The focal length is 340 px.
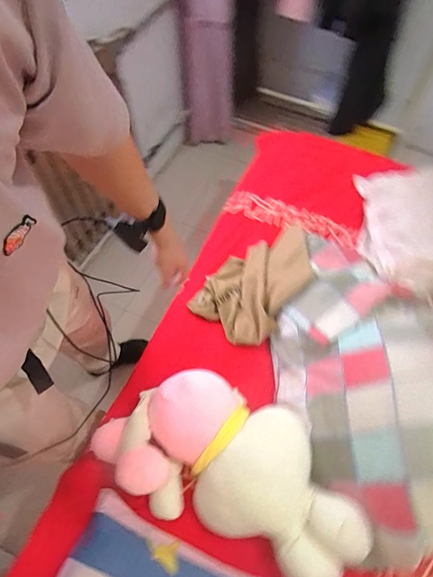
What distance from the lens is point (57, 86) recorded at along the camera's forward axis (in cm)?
27.8

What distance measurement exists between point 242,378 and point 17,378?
57.2 cm

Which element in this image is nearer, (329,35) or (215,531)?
(215,531)

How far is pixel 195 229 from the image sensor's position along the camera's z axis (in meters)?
1.955

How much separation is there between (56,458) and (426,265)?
3.853 feet

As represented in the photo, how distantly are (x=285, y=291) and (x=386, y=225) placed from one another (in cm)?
52.0

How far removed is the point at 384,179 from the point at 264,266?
0.607 m

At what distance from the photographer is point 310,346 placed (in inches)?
36.05

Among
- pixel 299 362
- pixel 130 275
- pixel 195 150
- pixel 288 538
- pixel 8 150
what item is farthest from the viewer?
pixel 195 150

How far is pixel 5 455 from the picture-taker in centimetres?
62.7

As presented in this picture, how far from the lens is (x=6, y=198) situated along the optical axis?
0.835 feet

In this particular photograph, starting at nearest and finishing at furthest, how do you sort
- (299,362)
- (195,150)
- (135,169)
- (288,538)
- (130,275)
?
(135,169) → (288,538) → (299,362) → (130,275) → (195,150)

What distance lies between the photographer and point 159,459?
0.775 meters

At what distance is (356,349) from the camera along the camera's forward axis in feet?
2.705

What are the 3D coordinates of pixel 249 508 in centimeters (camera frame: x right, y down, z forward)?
(7.8, 51.8, 72.3)

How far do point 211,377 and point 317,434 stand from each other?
297 mm

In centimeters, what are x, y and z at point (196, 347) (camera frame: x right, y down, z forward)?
(-5.6, 19.5, 104.0)

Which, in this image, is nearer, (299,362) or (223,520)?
(223,520)

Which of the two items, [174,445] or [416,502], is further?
[174,445]

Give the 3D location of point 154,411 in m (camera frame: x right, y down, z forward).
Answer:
(-0.149, 0.314, 0.813)

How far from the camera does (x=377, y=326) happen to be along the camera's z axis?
879 millimetres

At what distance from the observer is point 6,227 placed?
0.878ft

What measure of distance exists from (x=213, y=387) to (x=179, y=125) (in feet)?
5.445
